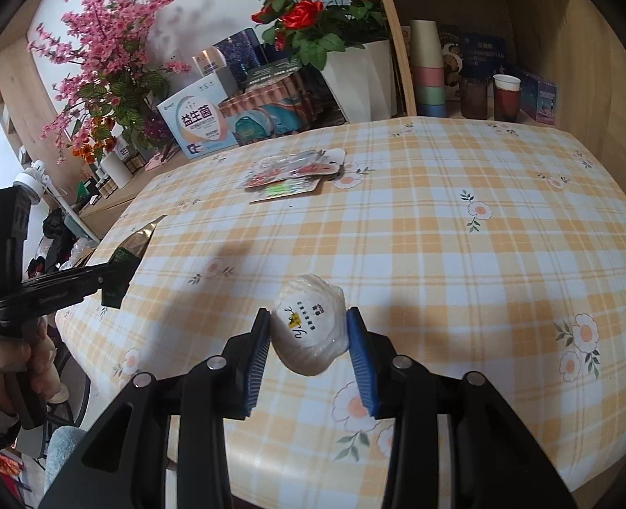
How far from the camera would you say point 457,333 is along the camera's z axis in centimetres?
16.6

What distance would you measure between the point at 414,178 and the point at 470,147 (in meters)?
0.136

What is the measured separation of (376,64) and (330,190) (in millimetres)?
313

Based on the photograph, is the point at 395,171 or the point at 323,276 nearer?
the point at 323,276

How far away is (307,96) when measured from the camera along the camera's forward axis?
0.531m

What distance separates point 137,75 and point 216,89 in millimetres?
525

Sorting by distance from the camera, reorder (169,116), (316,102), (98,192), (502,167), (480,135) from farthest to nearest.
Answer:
1. (98,192)
2. (169,116)
3. (316,102)
4. (480,135)
5. (502,167)

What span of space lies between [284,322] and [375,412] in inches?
2.50

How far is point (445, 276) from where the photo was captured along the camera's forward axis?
0.201 m

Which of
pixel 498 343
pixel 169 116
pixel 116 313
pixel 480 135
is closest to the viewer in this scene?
pixel 498 343

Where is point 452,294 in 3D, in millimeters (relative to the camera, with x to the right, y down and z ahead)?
(118, 34, 188)

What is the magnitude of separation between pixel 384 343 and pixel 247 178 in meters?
0.402

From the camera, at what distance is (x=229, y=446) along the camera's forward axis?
152mm

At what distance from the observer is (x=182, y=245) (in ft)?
1.158

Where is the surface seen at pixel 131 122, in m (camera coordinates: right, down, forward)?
(-0.798, -0.583, 0.787)

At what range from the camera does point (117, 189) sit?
104.1 centimetres

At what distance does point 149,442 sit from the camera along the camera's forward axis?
44 mm

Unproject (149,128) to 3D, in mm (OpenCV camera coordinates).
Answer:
(-712, -552, 829)

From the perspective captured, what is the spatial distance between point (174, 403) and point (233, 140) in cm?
74.6

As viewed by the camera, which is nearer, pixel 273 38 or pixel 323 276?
pixel 323 276

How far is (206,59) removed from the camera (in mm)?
554

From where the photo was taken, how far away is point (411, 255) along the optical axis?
0.742ft
